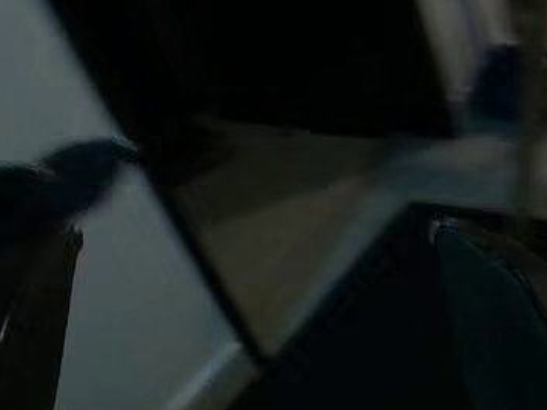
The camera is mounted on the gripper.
Determine the additional camera distance of point (99,114) over point (28,321). Answer: 88.7 cm
Tell me how far into the scene point (11,324) sits, measured from the camera. Answer: 7.7 cm
how far away is point (33,50) from the camera in this shot Answer: 87.9 cm
Say which is nearer to the lens: point (251,342) or point (31,285). Answer: Point (31,285)
What is the distance between the camera and point (43,295)? Answer: 8.7 cm
